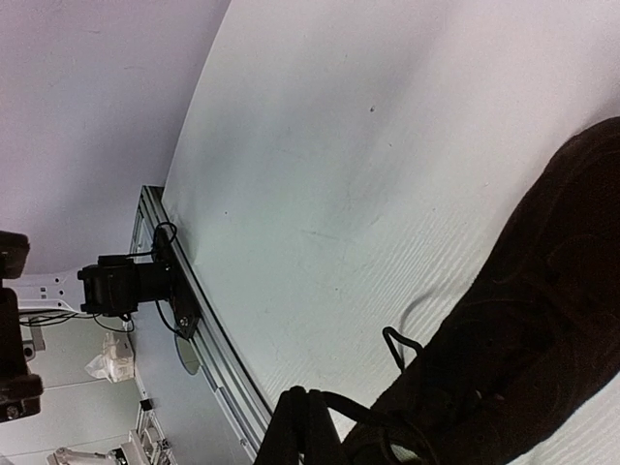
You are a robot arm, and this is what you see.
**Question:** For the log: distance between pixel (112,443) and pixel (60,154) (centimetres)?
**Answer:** 229.5

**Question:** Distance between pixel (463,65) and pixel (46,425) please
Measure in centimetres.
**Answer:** 240.2

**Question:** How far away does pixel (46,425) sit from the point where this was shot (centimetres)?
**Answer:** 136.3

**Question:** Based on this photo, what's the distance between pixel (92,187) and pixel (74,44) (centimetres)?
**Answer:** 26.1

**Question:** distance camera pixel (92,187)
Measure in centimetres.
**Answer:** 51.8

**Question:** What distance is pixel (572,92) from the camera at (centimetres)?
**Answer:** 14.0

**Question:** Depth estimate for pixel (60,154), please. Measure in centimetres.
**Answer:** 44.1

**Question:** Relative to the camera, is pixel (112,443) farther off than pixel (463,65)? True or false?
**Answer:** True

